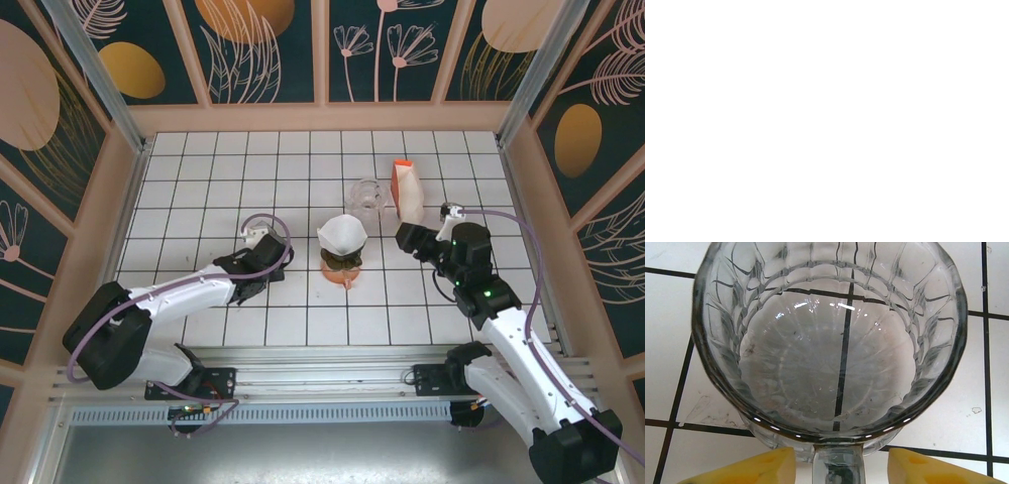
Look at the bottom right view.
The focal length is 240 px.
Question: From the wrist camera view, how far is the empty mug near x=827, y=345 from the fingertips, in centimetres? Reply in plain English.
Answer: Straight-line range from the fingertips to the empty mug near x=827, y=345: 8.7 cm.

